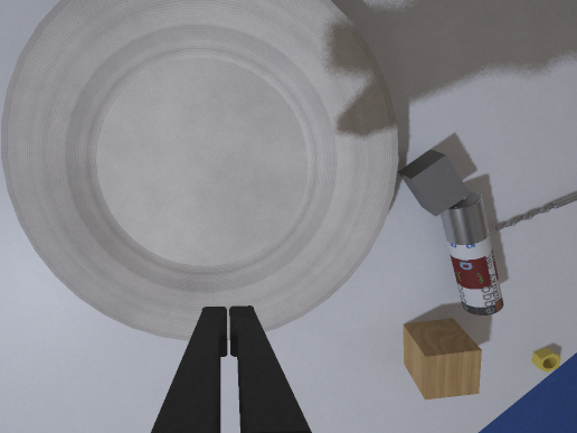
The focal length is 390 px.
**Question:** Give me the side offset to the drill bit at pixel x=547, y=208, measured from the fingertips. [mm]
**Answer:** Right by 181 millimeters.

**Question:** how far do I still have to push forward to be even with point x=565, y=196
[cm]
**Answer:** Roughly 9.8 centimeters.

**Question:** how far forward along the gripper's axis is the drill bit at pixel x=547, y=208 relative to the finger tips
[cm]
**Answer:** Roughly 9.6 centimeters.

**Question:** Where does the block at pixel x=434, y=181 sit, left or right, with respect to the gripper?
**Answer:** Right.

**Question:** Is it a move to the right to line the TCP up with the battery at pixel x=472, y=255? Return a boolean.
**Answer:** True

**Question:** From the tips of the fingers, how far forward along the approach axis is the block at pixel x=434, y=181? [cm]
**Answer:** Roughly 8.3 centimeters.

